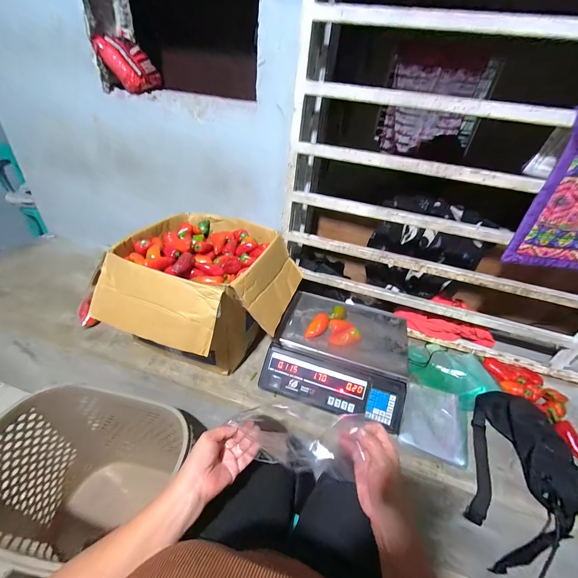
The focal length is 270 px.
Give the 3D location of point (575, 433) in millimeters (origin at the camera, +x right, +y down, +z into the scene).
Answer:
(672, 339, 642)

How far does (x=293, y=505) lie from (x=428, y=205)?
33.18 inches

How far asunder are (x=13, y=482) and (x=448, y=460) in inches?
38.92

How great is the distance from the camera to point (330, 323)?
70.0 centimetres

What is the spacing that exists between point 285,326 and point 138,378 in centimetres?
40.1

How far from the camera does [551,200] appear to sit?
21.93 inches

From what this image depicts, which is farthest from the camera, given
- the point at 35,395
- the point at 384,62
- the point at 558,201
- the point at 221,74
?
the point at 221,74

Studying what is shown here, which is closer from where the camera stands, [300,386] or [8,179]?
[300,386]

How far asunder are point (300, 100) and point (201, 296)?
49.7cm

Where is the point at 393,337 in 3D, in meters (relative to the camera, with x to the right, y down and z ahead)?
(0.271, 0.127, 0.713)

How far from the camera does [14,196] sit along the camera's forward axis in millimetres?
1817

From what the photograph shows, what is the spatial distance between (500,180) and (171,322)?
30.14 inches

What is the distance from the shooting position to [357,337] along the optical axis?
2.227 feet

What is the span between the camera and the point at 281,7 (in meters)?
0.561

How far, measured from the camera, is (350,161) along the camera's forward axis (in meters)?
0.662

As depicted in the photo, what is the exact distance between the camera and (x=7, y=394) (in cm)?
103.8

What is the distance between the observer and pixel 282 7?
1.837 ft

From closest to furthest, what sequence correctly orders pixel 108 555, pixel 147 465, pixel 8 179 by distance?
1. pixel 108 555
2. pixel 147 465
3. pixel 8 179

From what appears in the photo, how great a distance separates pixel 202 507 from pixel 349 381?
387mm

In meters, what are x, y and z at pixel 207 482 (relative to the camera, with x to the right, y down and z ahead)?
(-0.110, 0.260, 0.367)

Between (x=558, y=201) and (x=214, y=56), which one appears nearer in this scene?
(x=558, y=201)

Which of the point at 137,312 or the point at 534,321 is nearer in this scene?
the point at 137,312

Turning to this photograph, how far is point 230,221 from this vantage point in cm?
81.9
